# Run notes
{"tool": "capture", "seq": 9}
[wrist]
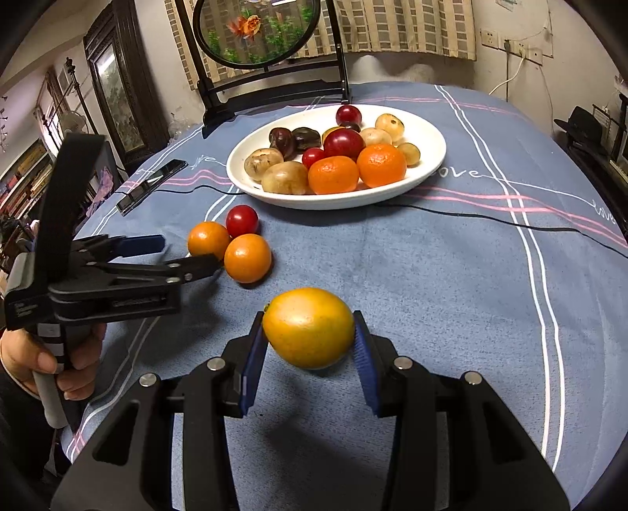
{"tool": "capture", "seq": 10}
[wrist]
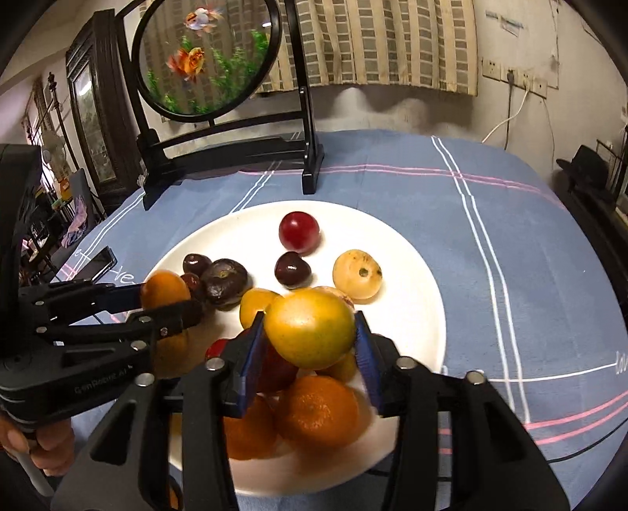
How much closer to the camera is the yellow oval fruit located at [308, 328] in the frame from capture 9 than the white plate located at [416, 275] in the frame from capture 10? 73 mm
